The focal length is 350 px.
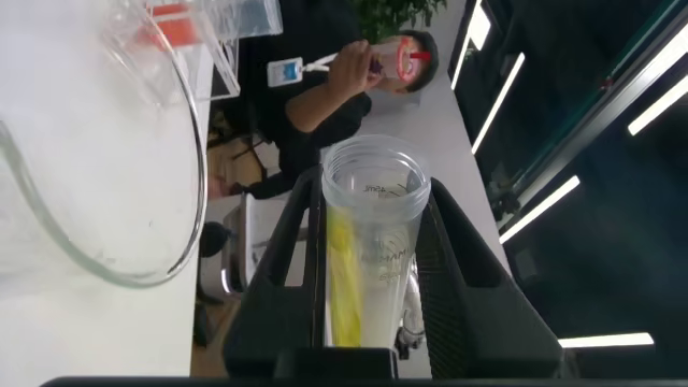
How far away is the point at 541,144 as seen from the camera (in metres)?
4.149

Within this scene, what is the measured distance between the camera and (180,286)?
0.984 feet

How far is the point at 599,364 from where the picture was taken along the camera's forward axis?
420.4 cm

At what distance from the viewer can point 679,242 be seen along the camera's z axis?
294.5 cm

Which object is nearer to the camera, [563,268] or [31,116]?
[31,116]

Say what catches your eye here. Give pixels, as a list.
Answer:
- tube [374, 268]

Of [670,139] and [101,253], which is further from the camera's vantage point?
[670,139]

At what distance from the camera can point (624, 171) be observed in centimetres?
321.4

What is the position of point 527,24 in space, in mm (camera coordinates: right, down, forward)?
(2092, -1943, 3885)

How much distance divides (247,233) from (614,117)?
3.077 metres

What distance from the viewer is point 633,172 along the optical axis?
3.129m

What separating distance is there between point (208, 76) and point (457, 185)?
3070 millimetres

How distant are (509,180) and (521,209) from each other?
42.2 centimetres

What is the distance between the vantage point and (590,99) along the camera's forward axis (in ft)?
9.669

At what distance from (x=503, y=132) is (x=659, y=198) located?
2098 mm

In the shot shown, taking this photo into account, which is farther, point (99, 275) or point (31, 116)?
point (99, 275)

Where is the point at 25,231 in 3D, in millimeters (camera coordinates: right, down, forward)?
(-153, 17, 167)

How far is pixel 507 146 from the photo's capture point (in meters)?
4.781
